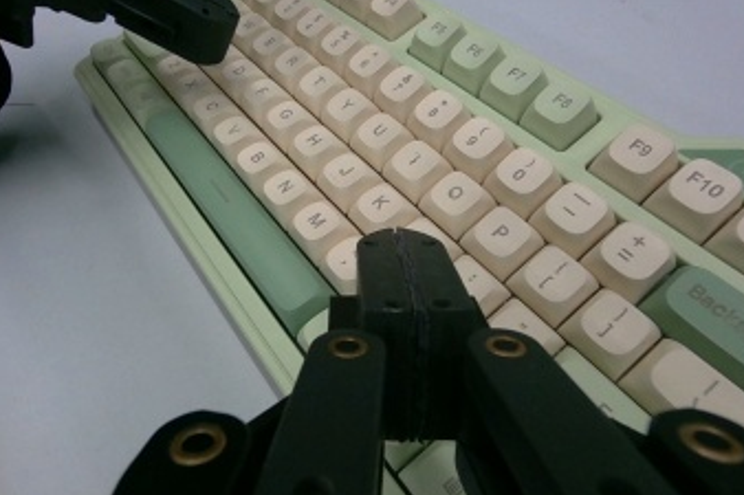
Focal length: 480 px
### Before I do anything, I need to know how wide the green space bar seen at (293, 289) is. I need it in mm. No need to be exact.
17

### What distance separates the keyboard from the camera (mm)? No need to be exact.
171

